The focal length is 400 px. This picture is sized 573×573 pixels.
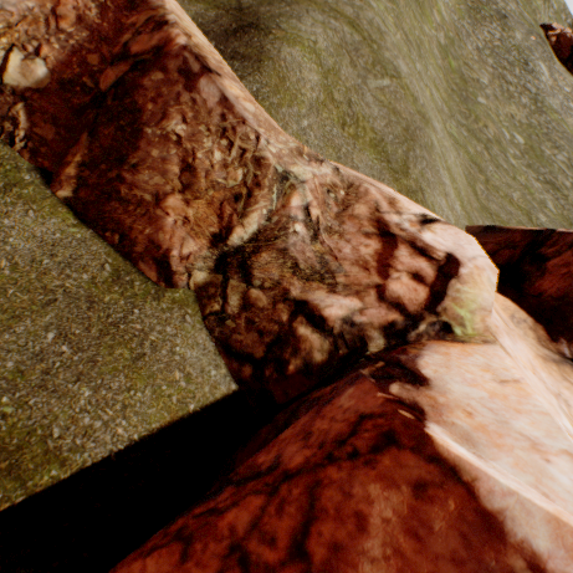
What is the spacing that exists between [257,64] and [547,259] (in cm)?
889

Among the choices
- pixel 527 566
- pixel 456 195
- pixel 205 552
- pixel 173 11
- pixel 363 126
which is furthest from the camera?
pixel 456 195

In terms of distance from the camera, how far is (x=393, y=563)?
291 cm

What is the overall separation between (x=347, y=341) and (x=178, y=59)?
18.3ft

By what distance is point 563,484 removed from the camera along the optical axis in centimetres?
328

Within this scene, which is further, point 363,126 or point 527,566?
point 363,126

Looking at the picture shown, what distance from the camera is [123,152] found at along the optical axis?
6752 millimetres

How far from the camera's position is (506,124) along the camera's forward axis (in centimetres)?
2459

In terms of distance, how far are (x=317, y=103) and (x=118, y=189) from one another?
576 cm

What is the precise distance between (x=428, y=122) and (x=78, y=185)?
10984 millimetres

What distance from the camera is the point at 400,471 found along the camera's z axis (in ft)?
10.7

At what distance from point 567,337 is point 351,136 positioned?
736cm

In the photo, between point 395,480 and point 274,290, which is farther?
point 274,290

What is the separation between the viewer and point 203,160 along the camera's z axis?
22.1 feet

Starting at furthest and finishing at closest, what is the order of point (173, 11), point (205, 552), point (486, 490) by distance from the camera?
point (173, 11), point (205, 552), point (486, 490)

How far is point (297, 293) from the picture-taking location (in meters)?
6.31

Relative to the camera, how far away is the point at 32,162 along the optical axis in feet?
22.9

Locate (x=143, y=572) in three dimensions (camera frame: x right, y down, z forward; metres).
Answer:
(-1.22, 2.48, 3.74)

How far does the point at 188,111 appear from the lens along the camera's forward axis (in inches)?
266

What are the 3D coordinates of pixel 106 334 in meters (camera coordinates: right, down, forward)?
(-2.47, 0.65, 5.80)

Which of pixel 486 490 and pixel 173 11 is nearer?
pixel 486 490

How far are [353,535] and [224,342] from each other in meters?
3.50

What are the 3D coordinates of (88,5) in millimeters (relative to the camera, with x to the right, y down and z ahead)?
(-4019, -5770, 8183)
